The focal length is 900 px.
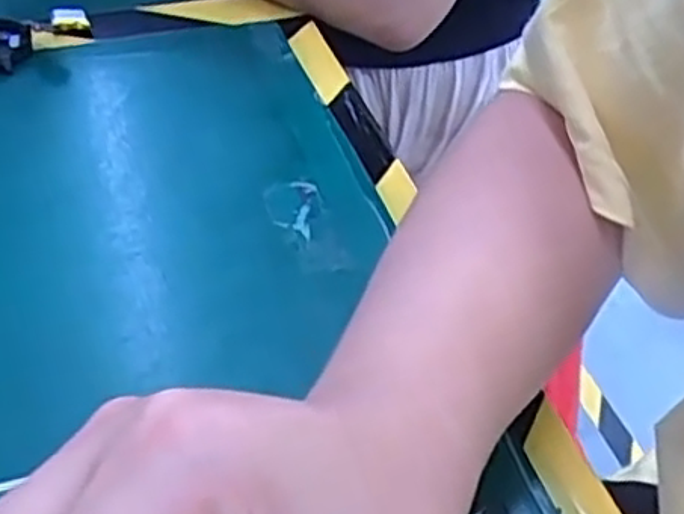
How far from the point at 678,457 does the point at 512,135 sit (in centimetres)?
15.6

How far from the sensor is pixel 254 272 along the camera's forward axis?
1.217ft

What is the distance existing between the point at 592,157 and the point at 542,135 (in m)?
0.026

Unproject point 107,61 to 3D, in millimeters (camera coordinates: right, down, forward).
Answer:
(-134, -112, 505)

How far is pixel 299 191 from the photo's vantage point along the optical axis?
0.410 meters

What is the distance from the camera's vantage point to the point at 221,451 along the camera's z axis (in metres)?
0.158

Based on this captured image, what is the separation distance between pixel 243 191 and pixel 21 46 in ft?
0.616

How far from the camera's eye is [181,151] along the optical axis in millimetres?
435

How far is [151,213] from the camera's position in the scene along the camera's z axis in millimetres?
399

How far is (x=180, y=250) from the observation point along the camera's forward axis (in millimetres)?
375

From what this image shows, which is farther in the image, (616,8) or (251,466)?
(616,8)

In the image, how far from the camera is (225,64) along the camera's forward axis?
0.505 m

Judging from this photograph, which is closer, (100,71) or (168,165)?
(168,165)

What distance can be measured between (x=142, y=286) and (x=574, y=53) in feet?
0.626

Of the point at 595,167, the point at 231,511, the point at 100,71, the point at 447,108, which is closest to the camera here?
the point at 231,511

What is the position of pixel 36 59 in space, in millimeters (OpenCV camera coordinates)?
(-170, -110, 495)

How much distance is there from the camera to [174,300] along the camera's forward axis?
14.21 inches

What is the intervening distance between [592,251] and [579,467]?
0.233 ft

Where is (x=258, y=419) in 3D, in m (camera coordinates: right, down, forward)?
(-0.016, 0.030, 0.170)

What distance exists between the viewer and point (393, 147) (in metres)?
0.718

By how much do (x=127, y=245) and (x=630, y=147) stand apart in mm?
207

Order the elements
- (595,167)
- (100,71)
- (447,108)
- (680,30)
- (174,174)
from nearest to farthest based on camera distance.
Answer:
(680,30), (595,167), (174,174), (100,71), (447,108)

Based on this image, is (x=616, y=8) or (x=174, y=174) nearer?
(x=616, y=8)
